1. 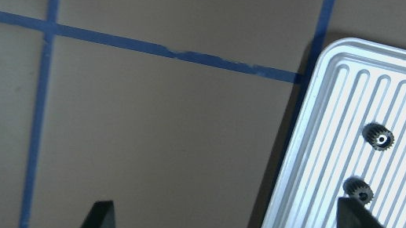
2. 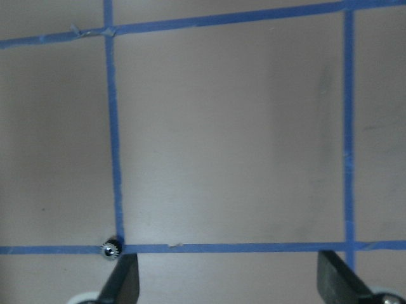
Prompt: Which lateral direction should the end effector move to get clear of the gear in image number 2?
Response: right

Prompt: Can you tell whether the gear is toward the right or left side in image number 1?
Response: right

